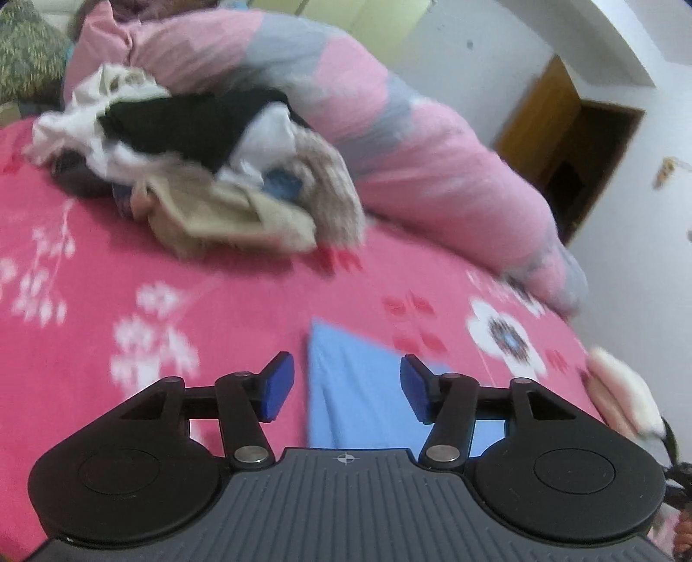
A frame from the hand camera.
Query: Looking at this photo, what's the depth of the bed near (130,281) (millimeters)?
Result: 251 mm
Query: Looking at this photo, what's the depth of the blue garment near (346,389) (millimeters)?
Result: 274 mm
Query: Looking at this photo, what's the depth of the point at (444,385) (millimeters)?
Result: 103 mm
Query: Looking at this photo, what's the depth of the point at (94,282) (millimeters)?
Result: 224 mm
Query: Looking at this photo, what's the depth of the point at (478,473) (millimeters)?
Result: 51 mm
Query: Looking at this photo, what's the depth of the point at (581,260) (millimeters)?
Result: 1774 mm
